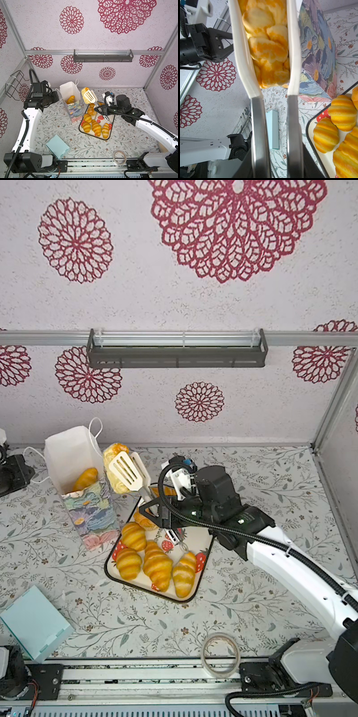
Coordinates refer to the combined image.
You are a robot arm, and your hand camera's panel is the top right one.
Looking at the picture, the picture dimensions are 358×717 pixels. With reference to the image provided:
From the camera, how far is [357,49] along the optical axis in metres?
0.315

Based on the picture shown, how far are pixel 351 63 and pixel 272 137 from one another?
0.397m

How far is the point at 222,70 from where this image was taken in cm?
61.7

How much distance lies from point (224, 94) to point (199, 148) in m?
0.351

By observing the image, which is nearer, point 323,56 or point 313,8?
point 313,8

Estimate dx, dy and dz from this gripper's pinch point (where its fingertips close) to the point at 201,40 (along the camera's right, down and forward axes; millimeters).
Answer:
(-154, -146, 134)

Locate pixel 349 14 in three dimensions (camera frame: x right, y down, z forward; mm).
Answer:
(346, -297, 382)

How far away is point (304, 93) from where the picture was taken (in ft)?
1.039

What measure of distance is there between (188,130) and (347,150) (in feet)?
2.646

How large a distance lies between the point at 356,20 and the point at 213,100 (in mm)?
819

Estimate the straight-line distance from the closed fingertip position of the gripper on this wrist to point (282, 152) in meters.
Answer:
0.366

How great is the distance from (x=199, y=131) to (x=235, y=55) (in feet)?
2.635

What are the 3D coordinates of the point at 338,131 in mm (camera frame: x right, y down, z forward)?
(208, 119, 277)

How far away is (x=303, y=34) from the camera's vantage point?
18.5cm

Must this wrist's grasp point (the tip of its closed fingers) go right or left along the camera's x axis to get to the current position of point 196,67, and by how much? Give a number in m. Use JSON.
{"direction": "left", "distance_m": 0.207}

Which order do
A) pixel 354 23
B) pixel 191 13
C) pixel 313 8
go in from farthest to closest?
pixel 354 23 → pixel 191 13 → pixel 313 8

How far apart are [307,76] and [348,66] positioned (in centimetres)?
21.5

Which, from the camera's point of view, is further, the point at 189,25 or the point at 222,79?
the point at 222,79

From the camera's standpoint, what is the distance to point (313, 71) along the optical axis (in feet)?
0.740

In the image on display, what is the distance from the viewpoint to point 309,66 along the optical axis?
8.40 inches

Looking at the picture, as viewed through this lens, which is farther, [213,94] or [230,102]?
[230,102]

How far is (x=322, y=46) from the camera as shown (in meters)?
0.244

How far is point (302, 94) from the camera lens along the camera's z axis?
0.329 metres

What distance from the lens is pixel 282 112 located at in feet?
1.571

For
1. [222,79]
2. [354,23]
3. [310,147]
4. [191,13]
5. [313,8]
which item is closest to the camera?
[313,8]

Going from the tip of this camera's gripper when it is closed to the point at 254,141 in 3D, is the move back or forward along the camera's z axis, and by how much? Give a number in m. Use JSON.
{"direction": "back", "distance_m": 0.035}

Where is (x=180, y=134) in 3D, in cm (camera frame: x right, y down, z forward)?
(-51.6, 24.8, 64.8)
